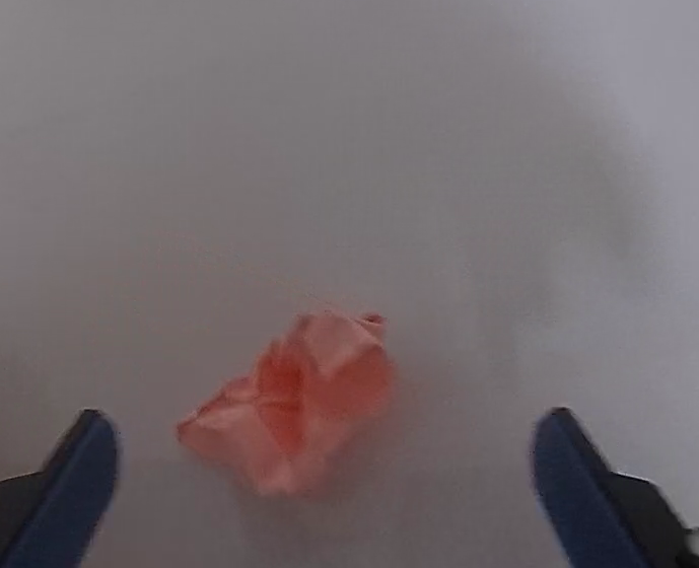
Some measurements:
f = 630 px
**Report the depth value at the point at <63, 98>. Measure in mm.**
204

**the point at <599, 566> vs the point at <218, 317>, which is further away**
point at <218, 317>

**Report the depth value at the point at <70, 27>. Measure in mm.**
220

**distance from camera to the point at <610, 277>? Measure in mm.**
140

**Estimate the camera's range to the point at <198, 329>. Measure in mm.**
159

